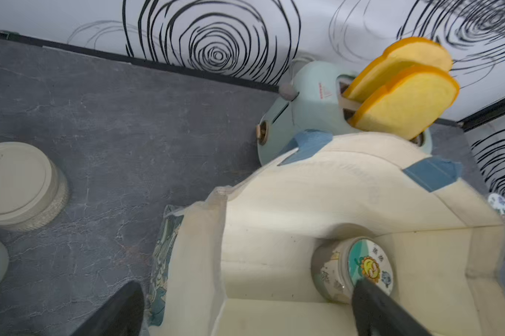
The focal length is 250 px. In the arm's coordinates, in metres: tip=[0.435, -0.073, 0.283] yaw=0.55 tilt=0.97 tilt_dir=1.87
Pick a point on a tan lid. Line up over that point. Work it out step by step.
Tan lid: pixel (4, 188)
Going straight down, the gripper lands at: (211, 288)
Error right in the image ≈ -0.184 m
Error up in the image ≈ 0.082 m
Image right, in the arm's axes = (cos(yaw), sin(yaw)) = (cos(0.55), sin(0.55)) = (0.853, 0.523)
Image up, in the arm's axes = (-sin(yaw), cos(yaw)) = (-0.523, 0.853)
Move = error right × image right + error up × image up = -0.184 × (0.853, 0.523) + 0.082 × (-0.523, 0.853) = (-0.200, -0.026) m
Target = tip + move = (0.435, -0.073) + (-0.200, -0.026) = (0.235, -0.099) m
Distance to move = √((-0.200)² + (-0.026)²) = 0.202 m
Already lined up (within 0.02 m)? 0.202 ≥ 0.02, so no
